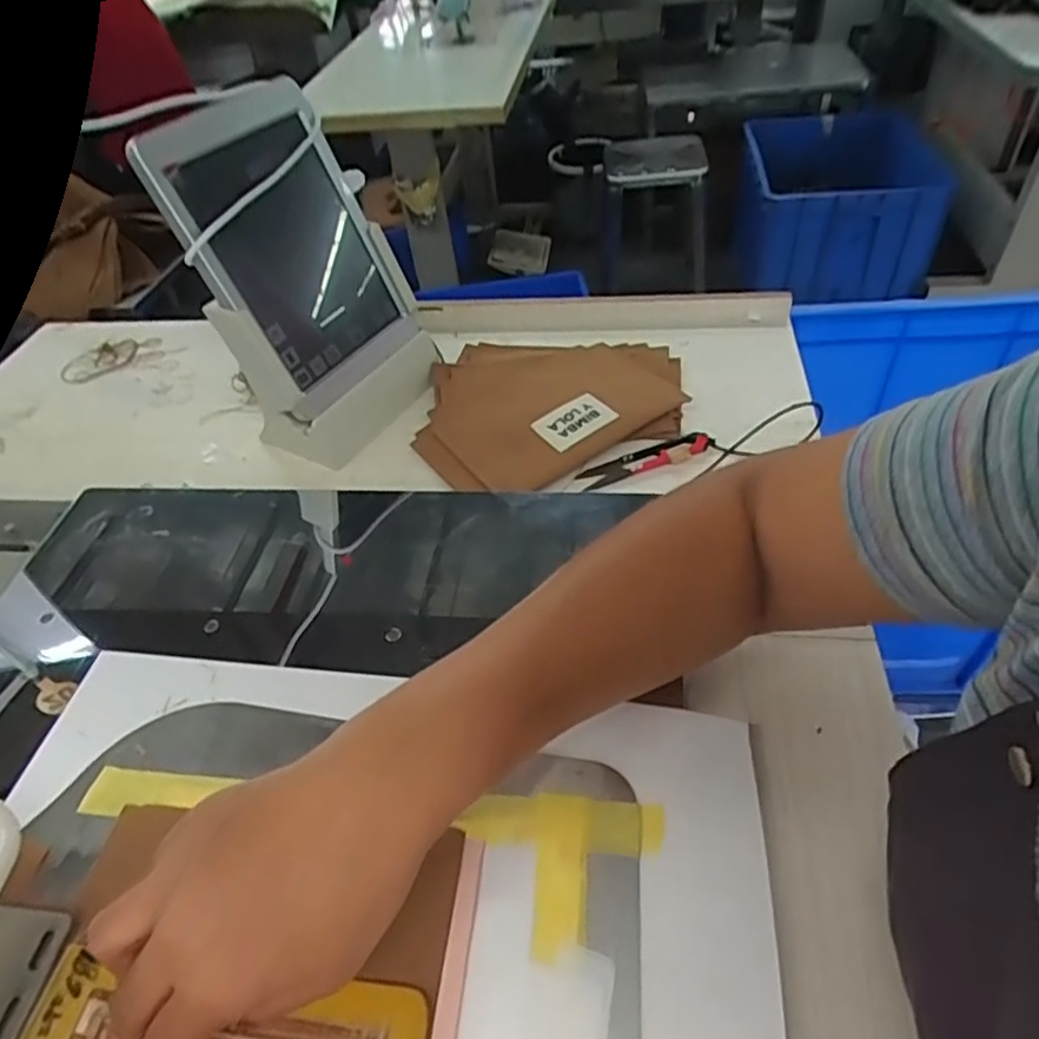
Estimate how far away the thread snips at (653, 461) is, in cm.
53.0
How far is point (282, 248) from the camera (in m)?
0.49
